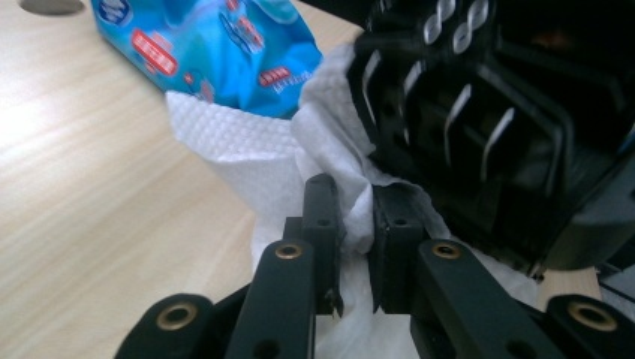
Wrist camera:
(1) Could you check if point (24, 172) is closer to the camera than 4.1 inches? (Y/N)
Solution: N.
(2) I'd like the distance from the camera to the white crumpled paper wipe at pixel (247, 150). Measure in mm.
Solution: The depth is 122 millimetres.
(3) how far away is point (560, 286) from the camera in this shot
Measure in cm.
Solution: It's roughly 22.1 centimetres from the lens.
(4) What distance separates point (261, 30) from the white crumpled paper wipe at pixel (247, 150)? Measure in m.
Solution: They're about 0.139 metres apart.
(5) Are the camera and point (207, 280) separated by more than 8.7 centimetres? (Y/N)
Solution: Y.
